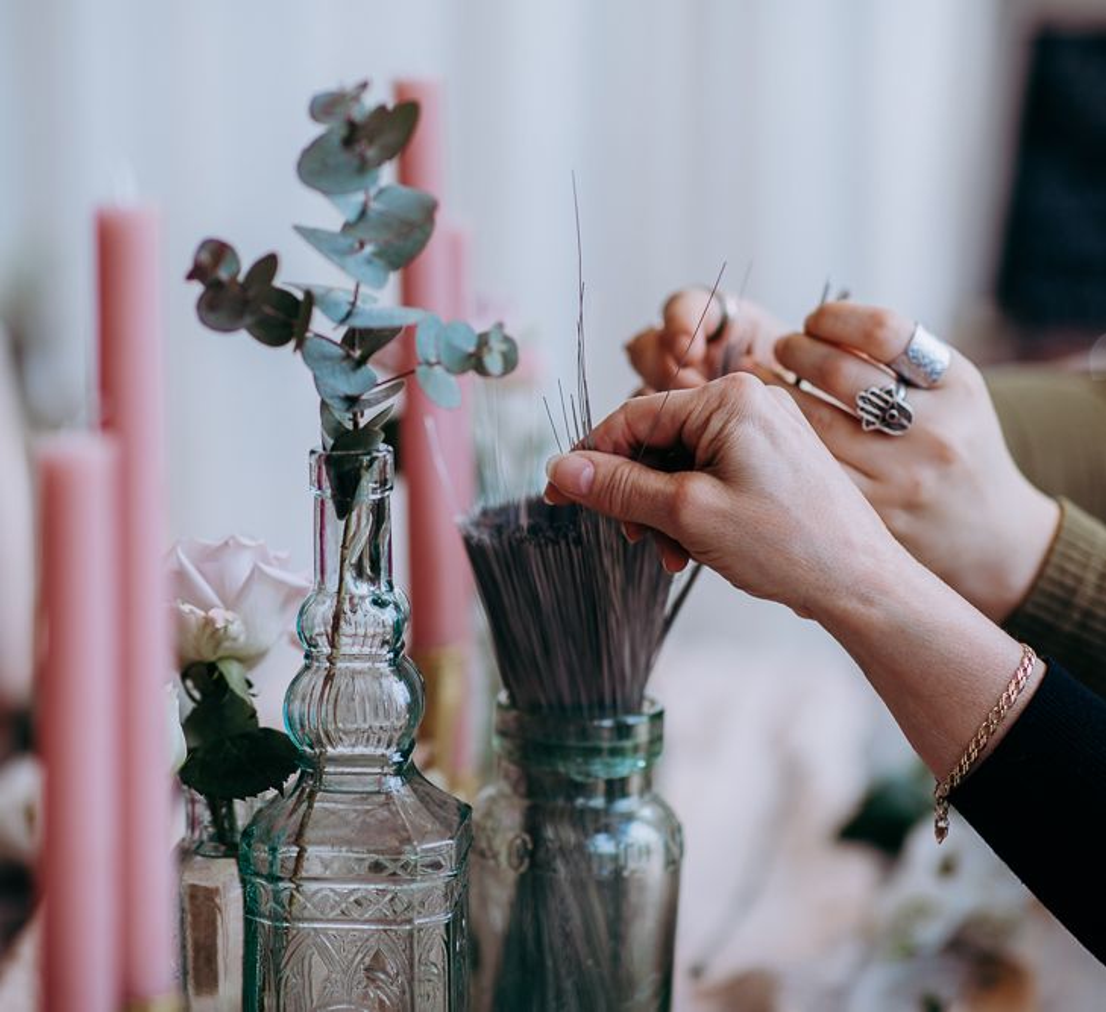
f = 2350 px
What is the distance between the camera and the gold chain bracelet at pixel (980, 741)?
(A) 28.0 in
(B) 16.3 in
(A) 28.0 in
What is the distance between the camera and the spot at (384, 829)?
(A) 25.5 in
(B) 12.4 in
(A) 25.5 in
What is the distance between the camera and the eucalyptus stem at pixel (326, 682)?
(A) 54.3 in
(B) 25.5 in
(B) 25.5 in
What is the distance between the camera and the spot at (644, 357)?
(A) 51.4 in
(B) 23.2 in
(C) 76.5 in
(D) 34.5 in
(D) 34.5 in
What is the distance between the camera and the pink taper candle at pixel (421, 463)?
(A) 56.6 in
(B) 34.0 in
(B) 34.0 in
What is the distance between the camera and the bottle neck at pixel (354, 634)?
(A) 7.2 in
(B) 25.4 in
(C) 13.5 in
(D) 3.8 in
(B) 25.4 in
